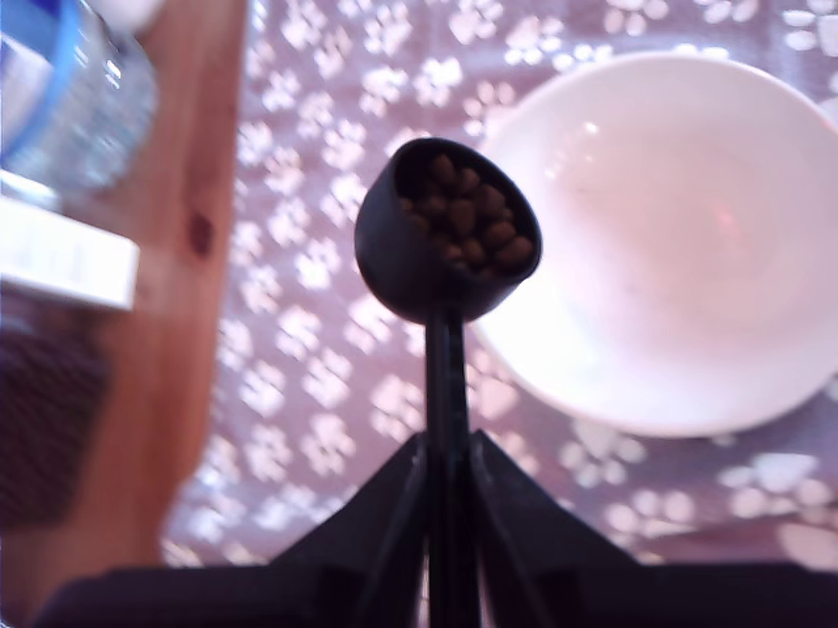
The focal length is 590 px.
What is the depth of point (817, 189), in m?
0.192
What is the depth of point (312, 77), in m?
0.402
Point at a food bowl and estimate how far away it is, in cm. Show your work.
Position in the image: (676, 310)
Edges: (656, 54), (656, 435)
Apparent span = 435 − 54 = 381 px
True span ≈ 13.0 cm
Depth = focal length × true span / apparent span = 590 × 13.0 / 381 = 20.1 cm
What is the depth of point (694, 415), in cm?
17.4
